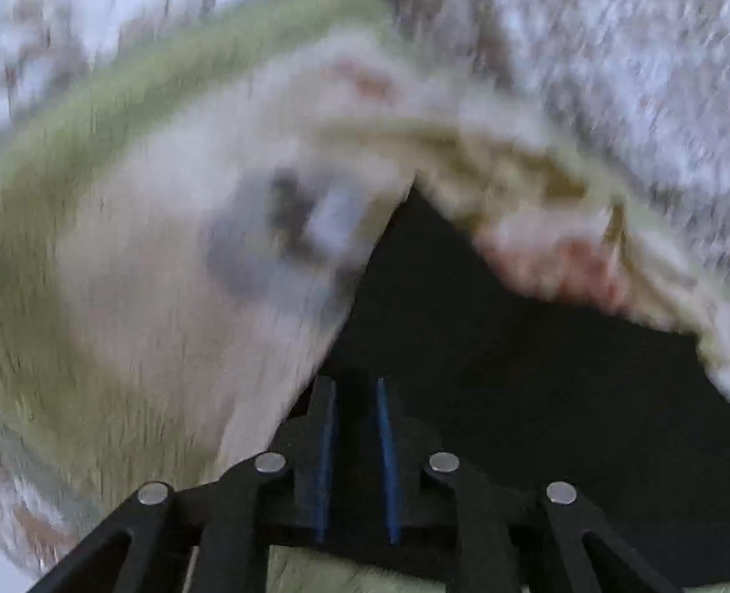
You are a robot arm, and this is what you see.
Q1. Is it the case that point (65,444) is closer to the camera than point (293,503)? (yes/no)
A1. No.

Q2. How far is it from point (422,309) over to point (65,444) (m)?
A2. 0.157 m.

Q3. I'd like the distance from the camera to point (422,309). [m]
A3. 0.173 m.

